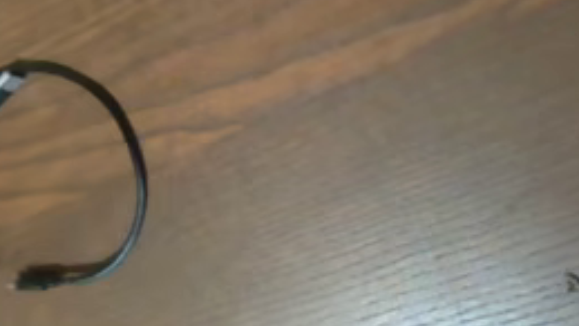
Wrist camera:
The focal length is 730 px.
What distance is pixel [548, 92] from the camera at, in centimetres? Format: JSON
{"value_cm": 32.5}
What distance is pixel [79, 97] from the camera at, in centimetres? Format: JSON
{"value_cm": 39.8}
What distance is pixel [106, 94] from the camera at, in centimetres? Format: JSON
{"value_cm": 39.2}
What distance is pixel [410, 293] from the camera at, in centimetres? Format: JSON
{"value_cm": 35.5}
